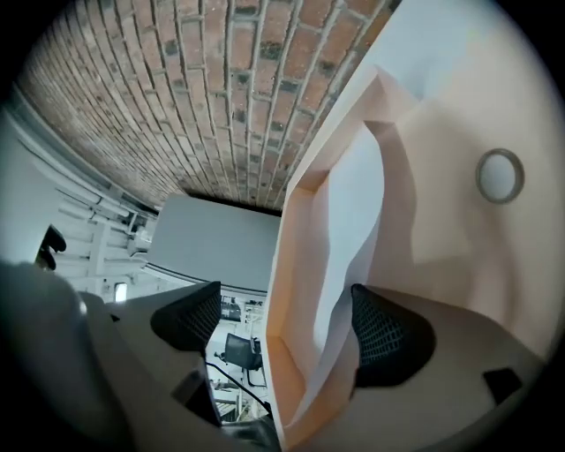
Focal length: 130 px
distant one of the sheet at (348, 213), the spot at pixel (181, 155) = spot at pixel (181, 155)
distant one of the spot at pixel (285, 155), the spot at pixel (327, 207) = spot at pixel (285, 155)
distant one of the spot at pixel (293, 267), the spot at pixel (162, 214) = spot at pixel (162, 214)
